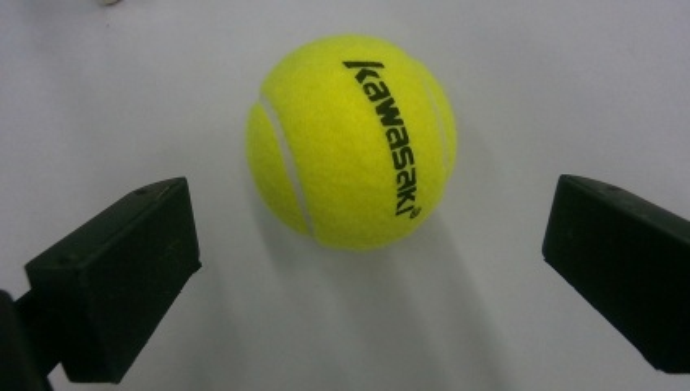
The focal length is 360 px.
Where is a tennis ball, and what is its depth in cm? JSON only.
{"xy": [350, 124], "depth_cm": 8.5}
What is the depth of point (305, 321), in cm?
13.7
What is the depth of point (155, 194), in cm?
7.4
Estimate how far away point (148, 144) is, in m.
0.152
